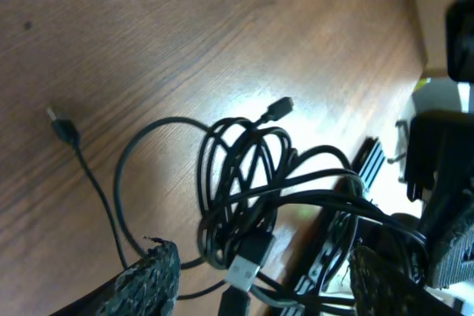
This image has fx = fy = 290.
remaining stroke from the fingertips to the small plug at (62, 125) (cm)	14.9
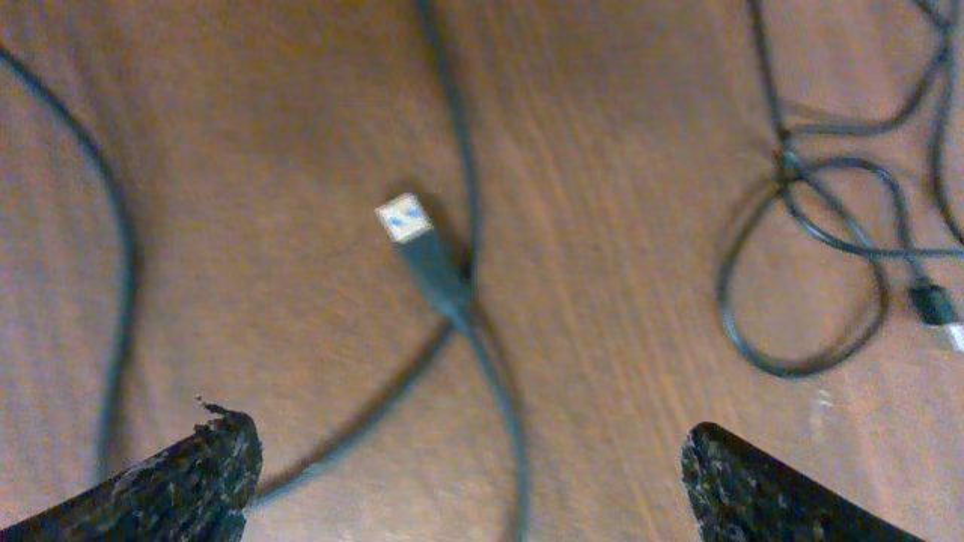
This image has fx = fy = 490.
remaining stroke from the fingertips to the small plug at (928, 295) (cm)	11.4
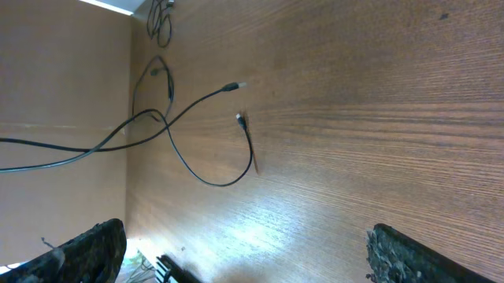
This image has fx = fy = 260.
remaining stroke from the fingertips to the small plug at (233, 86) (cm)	37.3
